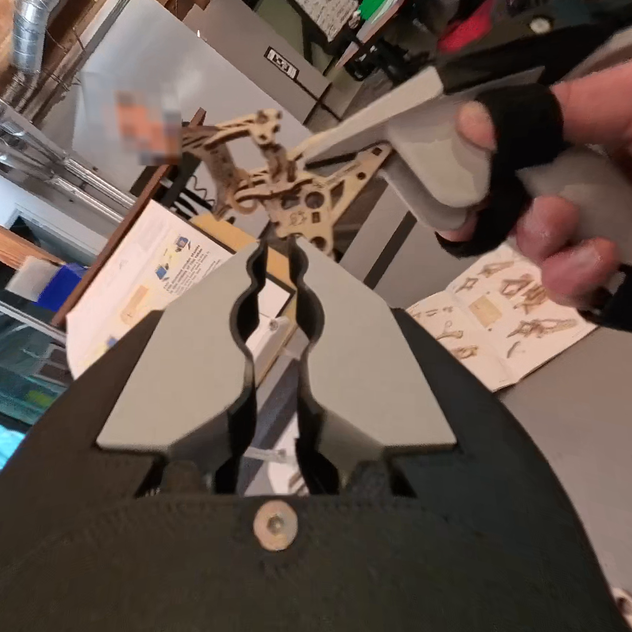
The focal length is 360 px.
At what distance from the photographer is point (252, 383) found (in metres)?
0.08

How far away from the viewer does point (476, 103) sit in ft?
0.47

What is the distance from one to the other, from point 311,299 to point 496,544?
0.204 feet

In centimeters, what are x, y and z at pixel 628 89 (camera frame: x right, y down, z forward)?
(10.3, -7.7, 12.4)

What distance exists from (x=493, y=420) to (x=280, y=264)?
0.39 m

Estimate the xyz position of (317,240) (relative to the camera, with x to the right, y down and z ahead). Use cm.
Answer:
(-0.1, -3.6, 16.0)

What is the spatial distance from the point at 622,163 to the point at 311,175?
12.6 centimetres

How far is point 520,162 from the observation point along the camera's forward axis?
0.14m

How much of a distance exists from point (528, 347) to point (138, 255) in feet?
1.74

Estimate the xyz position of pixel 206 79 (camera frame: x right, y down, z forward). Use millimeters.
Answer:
(-1415, -3045, 4098)

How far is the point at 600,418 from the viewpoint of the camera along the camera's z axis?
300 mm

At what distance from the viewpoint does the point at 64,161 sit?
3469mm

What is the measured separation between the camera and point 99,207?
3.74 metres

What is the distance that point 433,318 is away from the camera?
0.46m

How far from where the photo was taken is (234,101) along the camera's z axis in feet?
14.05

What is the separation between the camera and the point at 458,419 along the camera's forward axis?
73mm
